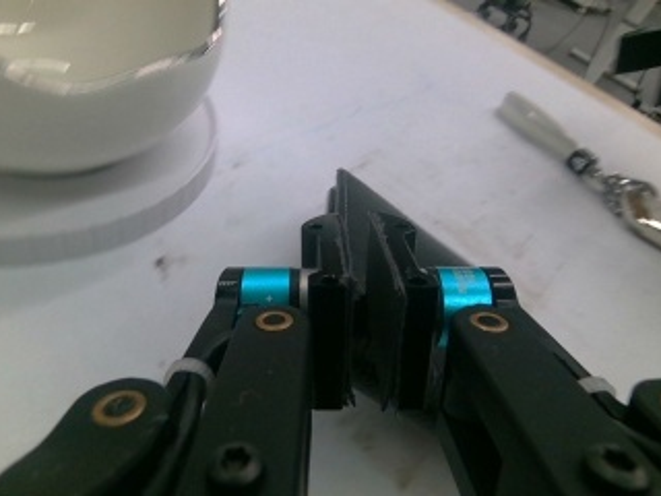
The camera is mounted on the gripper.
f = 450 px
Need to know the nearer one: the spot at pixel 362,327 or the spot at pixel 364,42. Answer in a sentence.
The spot at pixel 362,327 is in front.
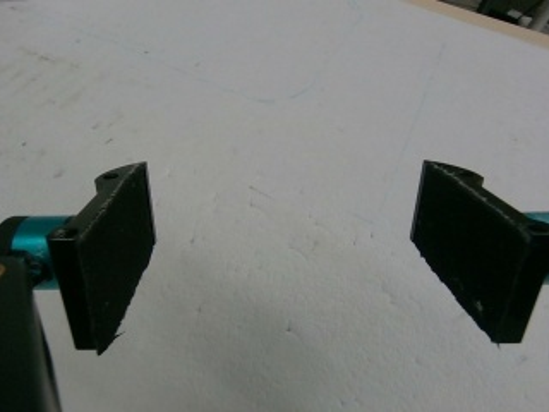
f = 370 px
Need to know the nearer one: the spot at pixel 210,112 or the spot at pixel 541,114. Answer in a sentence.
The spot at pixel 210,112 is in front.
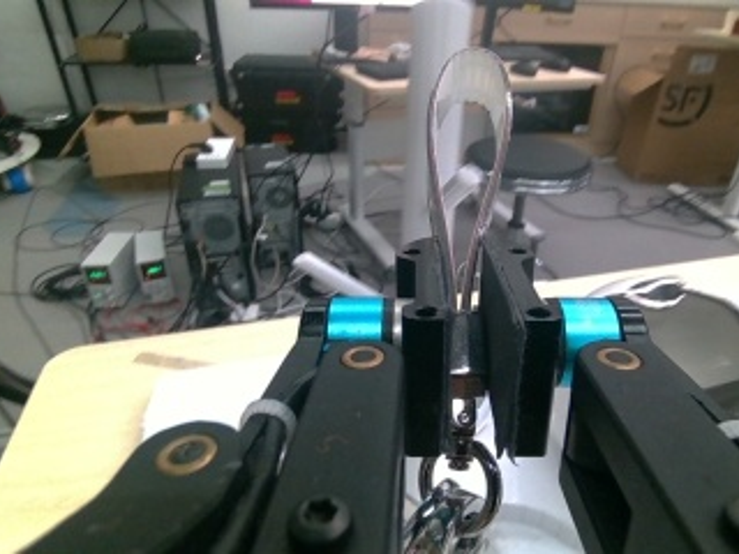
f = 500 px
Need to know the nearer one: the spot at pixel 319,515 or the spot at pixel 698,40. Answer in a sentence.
The spot at pixel 319,515 is in front.
